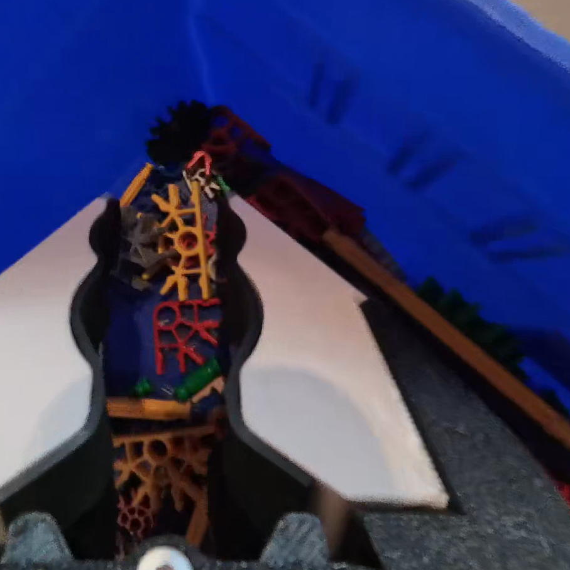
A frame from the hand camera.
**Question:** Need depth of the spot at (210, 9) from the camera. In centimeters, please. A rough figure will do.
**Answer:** Approximately 11 cm.

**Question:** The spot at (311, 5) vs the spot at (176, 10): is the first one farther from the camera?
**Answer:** No.

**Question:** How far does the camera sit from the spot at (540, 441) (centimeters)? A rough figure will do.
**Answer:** Approximately 16 cm.

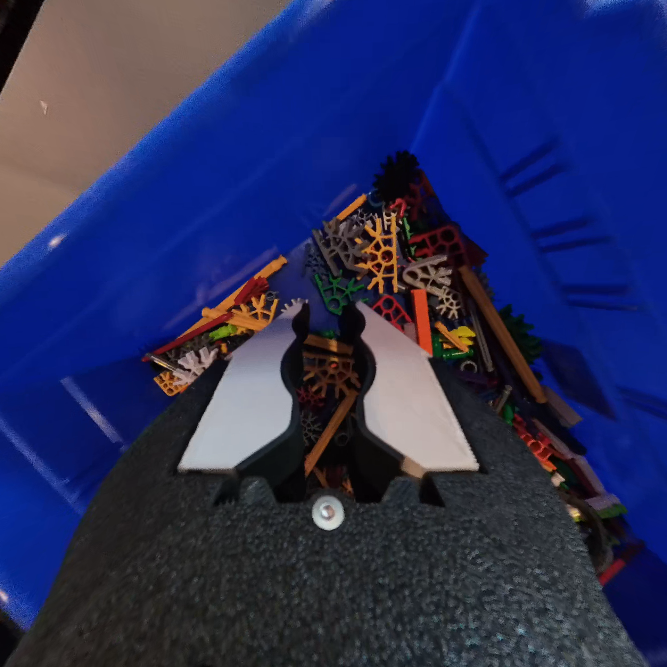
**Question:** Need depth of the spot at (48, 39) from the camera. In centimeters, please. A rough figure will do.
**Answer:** Approximately 15 cm.

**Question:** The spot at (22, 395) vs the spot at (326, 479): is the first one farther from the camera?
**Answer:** No.

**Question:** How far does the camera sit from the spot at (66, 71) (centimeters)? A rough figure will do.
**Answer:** Approximately 15 cm.

